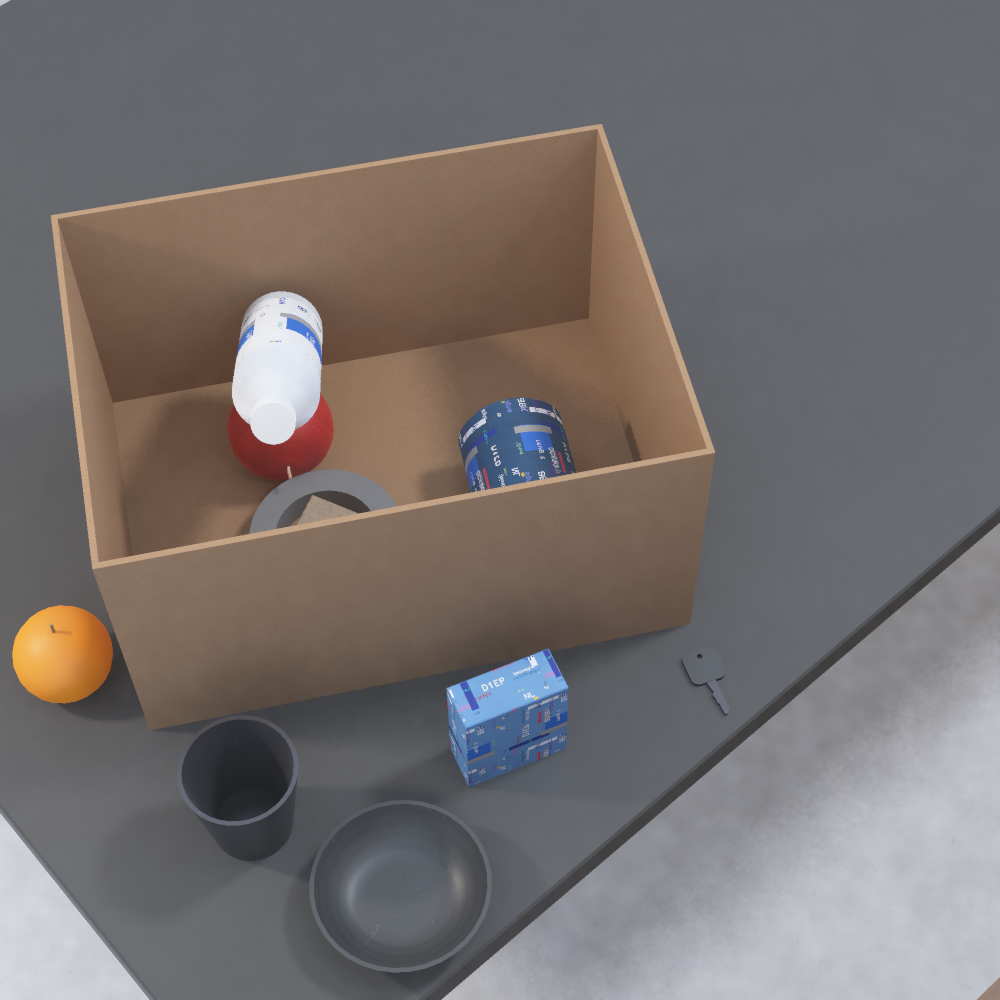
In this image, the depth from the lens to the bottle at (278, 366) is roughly 1.30 meters.
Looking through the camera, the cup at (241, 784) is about 1.32 meters away.
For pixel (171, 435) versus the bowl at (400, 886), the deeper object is pixel (171, 435).
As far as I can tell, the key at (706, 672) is 1.38 meters from the camera.
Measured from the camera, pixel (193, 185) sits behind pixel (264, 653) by 0.35 meters.
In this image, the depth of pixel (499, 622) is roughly 1.34 meters.
